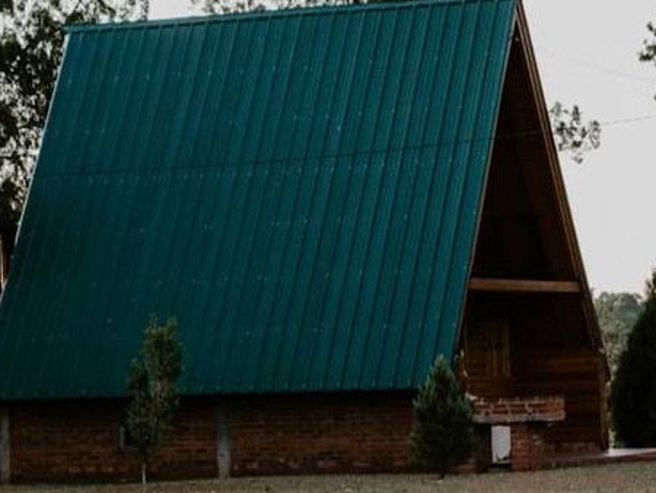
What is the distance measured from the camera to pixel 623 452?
36641 millimetres

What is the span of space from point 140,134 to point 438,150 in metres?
5.24

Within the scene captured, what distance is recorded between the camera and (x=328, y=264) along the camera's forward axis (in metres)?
32.7

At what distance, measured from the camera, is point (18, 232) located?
34.9 metres

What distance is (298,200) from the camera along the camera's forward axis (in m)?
33.6

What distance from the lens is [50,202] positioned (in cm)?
3500

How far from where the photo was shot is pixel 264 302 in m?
32.6

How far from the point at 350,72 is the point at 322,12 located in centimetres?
160

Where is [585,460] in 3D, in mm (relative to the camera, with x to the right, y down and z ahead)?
(4133, 3431, 34409)

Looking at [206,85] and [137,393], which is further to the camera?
[206,85]

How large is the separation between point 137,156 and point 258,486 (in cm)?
808

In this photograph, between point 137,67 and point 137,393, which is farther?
point 137,67

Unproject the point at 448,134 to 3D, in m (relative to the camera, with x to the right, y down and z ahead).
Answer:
(1.87, -1.73, 33.20)

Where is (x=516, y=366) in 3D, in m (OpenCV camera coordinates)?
(3.44, 2.19, 38.98)

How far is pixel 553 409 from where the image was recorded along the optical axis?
31.4 m

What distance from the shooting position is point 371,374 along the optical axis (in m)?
31.1

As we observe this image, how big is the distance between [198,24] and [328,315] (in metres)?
6.81

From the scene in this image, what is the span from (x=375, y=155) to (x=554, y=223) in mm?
4640

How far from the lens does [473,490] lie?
26.2m

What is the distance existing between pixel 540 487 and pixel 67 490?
7114 millimetres
